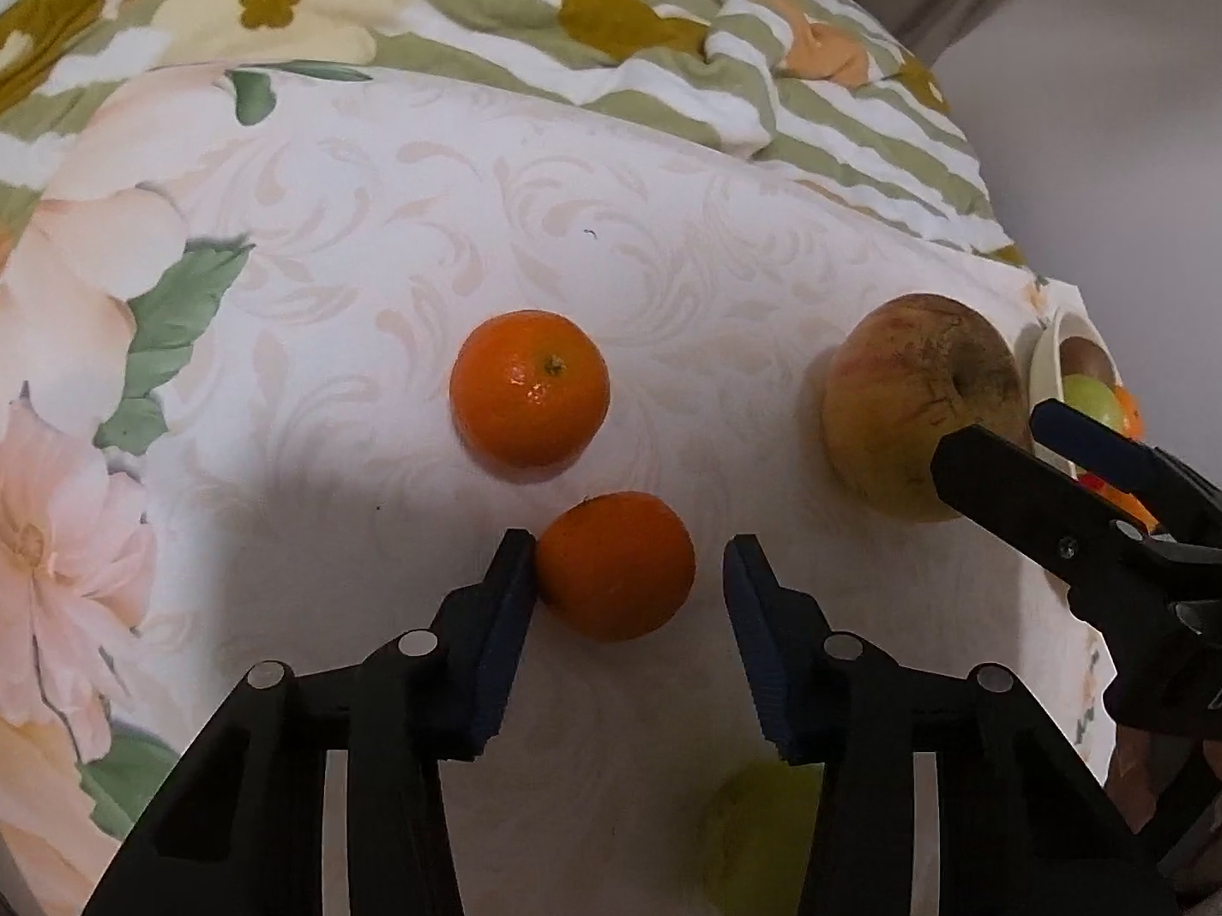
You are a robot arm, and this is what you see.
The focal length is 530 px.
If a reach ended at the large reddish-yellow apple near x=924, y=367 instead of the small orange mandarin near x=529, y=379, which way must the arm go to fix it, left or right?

Left

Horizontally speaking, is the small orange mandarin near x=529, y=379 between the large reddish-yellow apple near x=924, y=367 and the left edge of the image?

Yes

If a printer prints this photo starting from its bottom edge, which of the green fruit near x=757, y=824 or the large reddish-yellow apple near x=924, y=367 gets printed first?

The green fruit

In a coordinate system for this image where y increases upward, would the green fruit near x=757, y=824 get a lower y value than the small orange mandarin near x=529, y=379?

Yes

